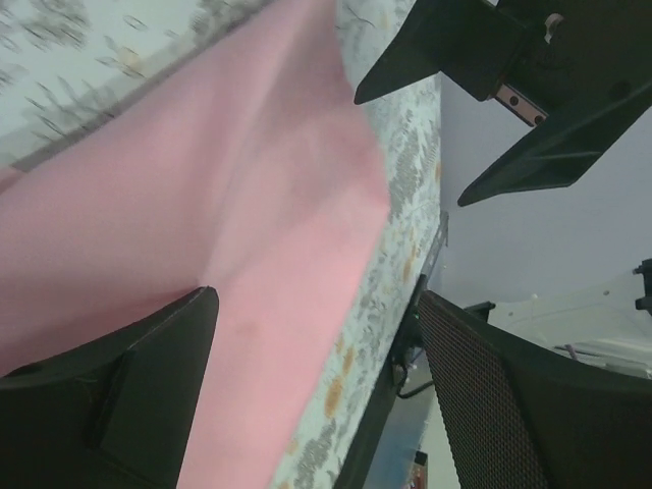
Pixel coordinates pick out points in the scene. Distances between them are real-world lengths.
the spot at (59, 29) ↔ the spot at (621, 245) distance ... 88 cm
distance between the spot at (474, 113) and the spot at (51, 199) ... 69 cm
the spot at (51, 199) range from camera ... 12 cm
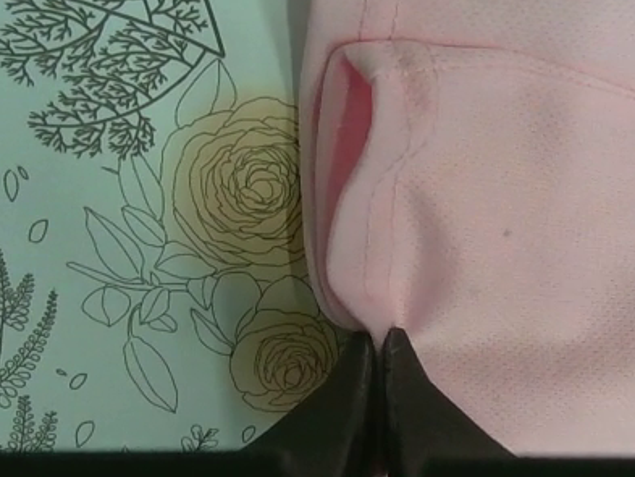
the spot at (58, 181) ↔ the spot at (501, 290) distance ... 10 cm
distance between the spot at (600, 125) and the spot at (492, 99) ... 3 cm
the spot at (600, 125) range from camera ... 14 cm
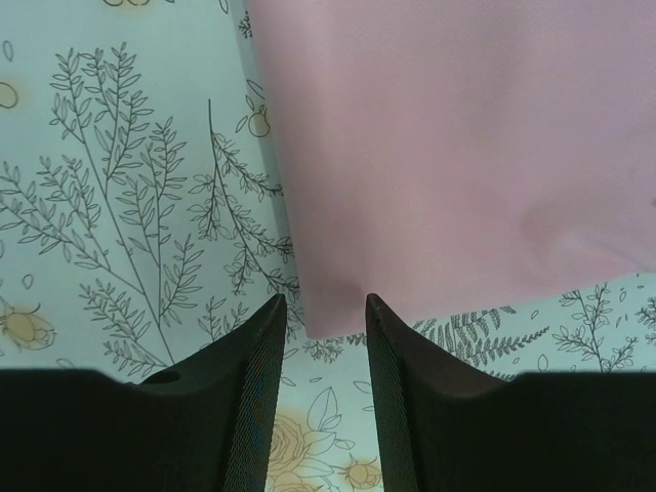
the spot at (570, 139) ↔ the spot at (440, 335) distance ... 10 cm
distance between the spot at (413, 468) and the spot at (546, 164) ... 15 cm
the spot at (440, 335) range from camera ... 19 cm
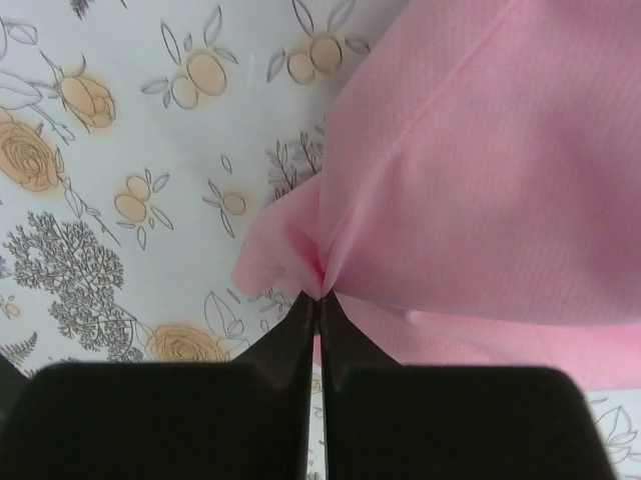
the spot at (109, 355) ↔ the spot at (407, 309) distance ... 15 cm
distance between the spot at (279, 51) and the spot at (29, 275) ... 15 cm
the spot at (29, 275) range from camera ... 18 cm
